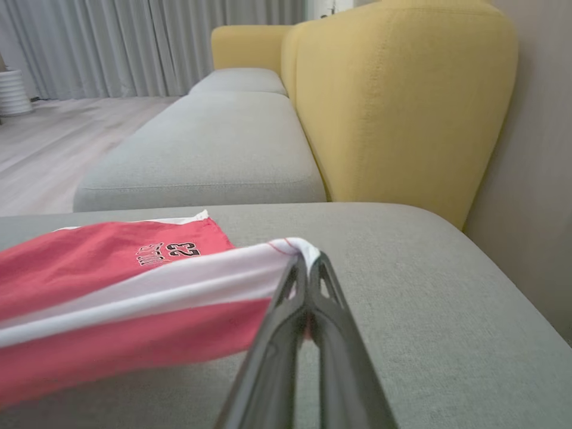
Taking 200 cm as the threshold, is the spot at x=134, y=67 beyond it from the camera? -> Yes.
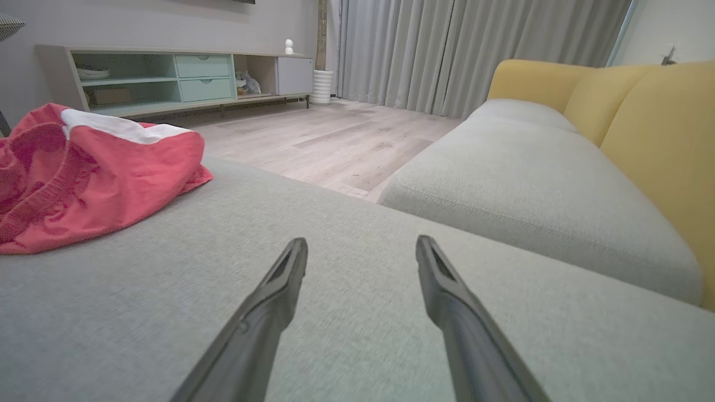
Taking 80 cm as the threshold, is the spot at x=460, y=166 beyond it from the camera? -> No.
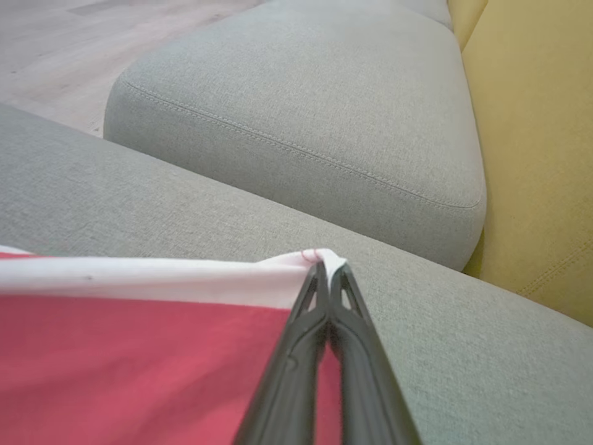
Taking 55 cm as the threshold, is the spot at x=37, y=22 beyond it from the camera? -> Yes.
